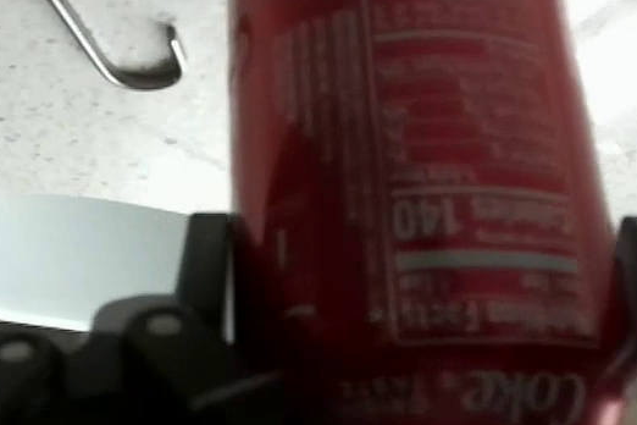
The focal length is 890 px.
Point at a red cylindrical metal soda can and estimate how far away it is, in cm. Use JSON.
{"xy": [426, 308], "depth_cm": 12.5}
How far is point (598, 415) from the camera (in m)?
0.125
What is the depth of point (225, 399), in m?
0.096
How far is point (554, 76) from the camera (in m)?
0.147
